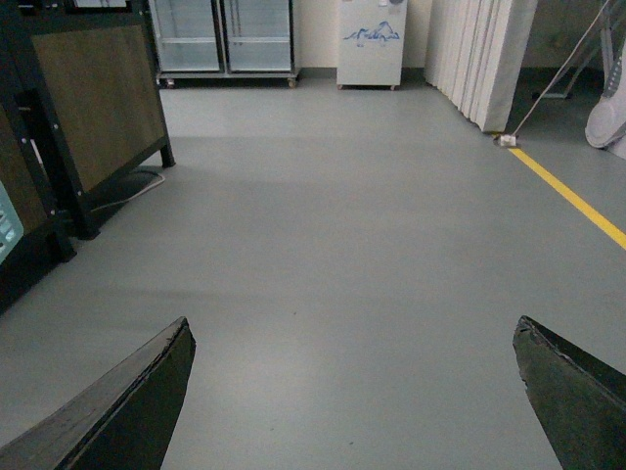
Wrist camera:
### hey which is further back, the surface at x=41, y=72 or the surface at x=158, y=448
a: the surface at x=41, y=72
b: the surface at x=158, y=448
a

### hey which is further back, the surface at x=41, y=98 or the surface at x=264, y=412
a: the surface at x=41, y=98
b: the surface at x=264, y=412
a

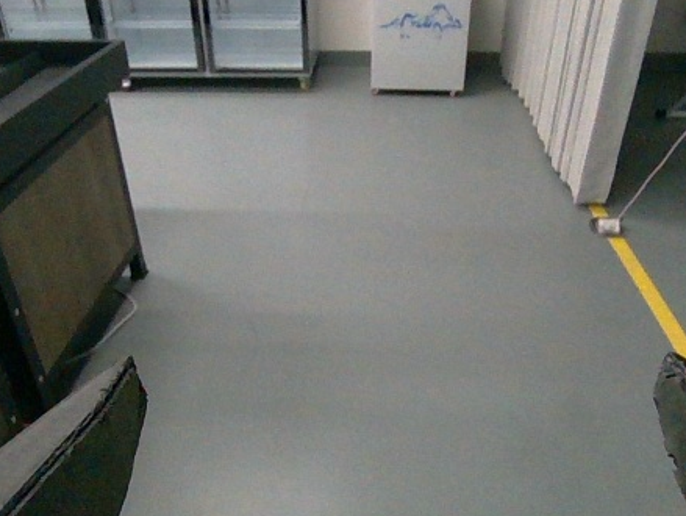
### hey which is further back, the surface at x=80, y=402 or the dark wooden display stand at x=24, y=208
a: the surface at x=80, y=402
b: the dark wooden display stand at x=24, y=208
b

### hey which is further back, the surface at x=680, y=343 or the surface at x=22, y=490
a: the surface at x=680, y=343
b: the surface at x=22, y=490
a

